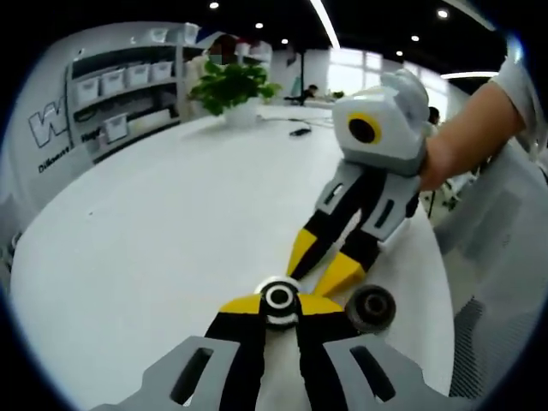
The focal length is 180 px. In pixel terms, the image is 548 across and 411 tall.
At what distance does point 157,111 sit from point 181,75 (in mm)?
572

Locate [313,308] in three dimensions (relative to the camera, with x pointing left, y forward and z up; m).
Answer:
(-0.019, 0.085, -0.051)

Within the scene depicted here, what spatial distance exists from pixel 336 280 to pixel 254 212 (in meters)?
0.145

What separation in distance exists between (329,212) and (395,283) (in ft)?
0.333

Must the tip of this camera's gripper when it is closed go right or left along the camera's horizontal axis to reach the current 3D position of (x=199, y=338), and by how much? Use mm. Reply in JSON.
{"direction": "left", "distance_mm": 34}

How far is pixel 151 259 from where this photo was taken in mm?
166

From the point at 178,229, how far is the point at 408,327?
0.905 ft

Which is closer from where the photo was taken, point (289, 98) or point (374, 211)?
point (374, 211)

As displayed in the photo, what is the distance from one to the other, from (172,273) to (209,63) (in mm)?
782

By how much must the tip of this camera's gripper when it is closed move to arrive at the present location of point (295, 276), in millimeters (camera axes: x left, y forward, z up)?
(-12, 37, 1)

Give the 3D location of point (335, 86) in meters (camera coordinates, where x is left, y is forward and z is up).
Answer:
(-1.556, 3.946, 3.394)

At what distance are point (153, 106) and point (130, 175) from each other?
8.242 ft

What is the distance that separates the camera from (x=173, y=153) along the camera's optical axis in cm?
46.8

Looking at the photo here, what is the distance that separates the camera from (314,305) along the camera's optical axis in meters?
0.088

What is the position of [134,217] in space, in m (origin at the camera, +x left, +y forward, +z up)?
(0.228, 0.224, -0.012)

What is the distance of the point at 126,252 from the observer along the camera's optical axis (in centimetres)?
16.9

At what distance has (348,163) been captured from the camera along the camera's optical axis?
16.9cm

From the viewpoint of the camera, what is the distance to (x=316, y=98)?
3941 mm

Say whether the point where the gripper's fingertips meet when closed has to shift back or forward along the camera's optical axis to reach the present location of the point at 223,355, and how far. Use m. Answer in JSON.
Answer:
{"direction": "back", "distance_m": 0.069}

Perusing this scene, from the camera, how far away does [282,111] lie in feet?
3.759

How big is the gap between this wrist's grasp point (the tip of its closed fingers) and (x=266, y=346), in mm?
44

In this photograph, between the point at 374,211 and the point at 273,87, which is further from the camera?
the point at 273,87

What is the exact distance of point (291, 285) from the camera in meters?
0.135

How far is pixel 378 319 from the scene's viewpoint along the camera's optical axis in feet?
0.335

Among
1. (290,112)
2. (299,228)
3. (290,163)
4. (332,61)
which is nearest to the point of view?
(299,228)

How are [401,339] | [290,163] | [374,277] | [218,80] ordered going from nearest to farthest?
[401,339] → [374,277] → [290,163] → [218,80]

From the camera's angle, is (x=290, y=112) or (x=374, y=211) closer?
(x=374, y=211)
